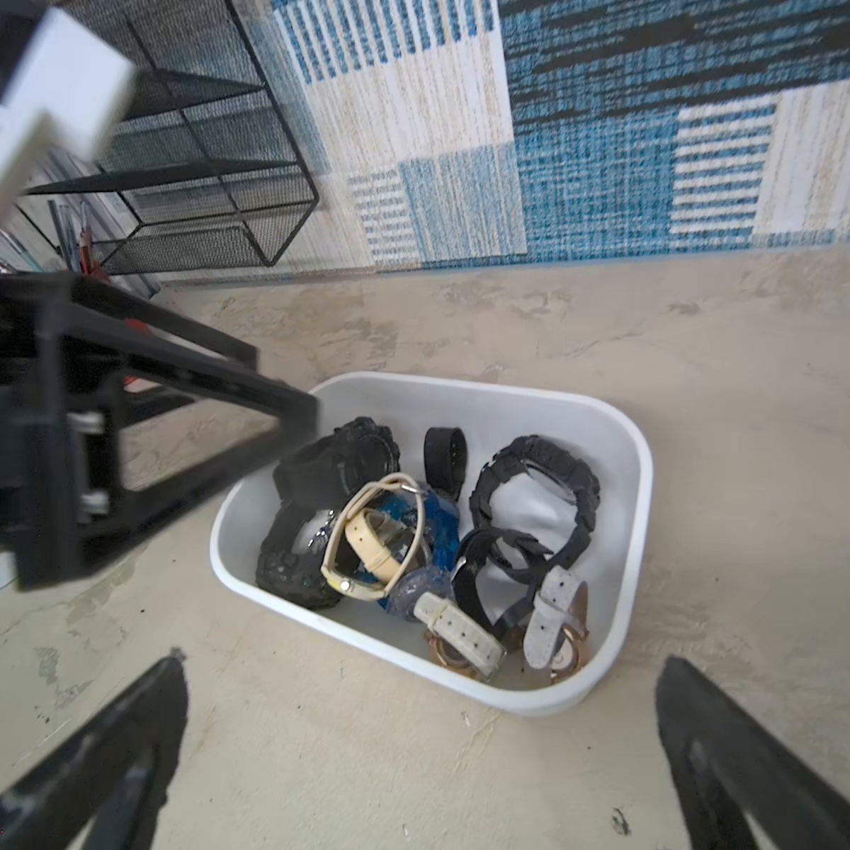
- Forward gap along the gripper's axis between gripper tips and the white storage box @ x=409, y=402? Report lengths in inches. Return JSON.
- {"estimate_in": 10.2}
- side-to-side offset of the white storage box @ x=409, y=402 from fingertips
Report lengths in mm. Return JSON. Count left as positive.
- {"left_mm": 12}
